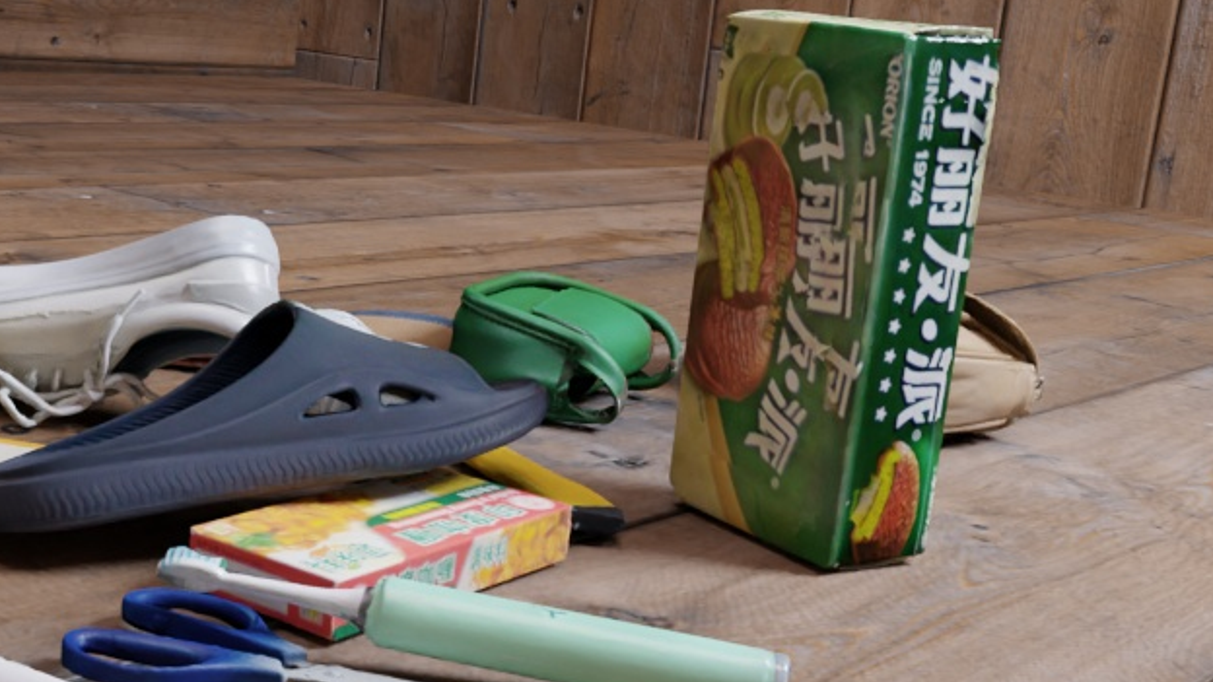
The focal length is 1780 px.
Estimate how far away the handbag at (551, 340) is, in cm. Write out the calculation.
Edges: (461, 296), (671, 378)
Physical size ≈ 13.3 cm
Size in pixels = √((671 − 461)² + (378 − 296)²) = 225 px
Depth = focal length × physical size ÷ size in pixels = 1780 × 13.3 ÷ 225 = 105.2 cm
